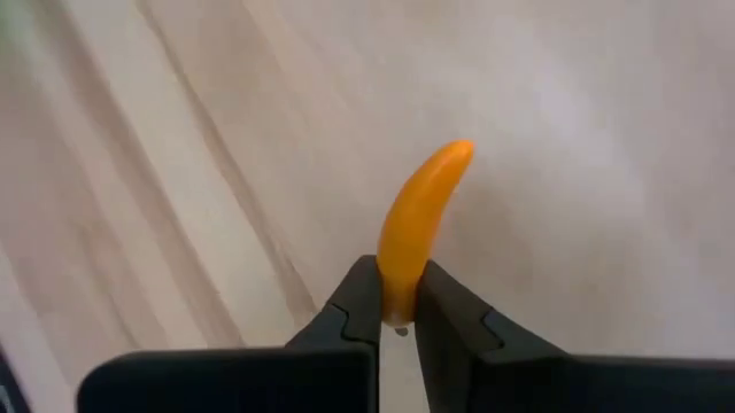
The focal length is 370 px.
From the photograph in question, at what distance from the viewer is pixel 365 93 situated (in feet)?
0.533

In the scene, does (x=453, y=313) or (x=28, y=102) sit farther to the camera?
(x=28, y=102)

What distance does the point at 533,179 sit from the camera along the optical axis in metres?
0.144

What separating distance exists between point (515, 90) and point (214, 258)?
0.163 meters

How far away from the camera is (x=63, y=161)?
22.4 cm

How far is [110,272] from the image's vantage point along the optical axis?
8.58 inches

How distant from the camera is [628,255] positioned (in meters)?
0.135

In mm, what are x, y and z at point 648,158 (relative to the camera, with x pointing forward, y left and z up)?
(131, -99, 18)

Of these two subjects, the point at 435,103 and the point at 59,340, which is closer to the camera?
the point at 435,103

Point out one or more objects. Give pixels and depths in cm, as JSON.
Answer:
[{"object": "small glossy plastic toy pepper", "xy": [416, 227], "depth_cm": 9.0}]

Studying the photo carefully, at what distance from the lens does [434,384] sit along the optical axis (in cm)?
8.1

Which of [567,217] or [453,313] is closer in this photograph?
[453,313]

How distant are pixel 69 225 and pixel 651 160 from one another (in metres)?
0.301

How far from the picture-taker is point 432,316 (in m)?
0.081

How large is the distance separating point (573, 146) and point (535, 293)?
0.191ft

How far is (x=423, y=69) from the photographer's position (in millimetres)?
154

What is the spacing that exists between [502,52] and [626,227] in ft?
0.264

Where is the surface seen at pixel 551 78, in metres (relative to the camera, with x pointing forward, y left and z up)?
(0.139, -0.069, 0.049)
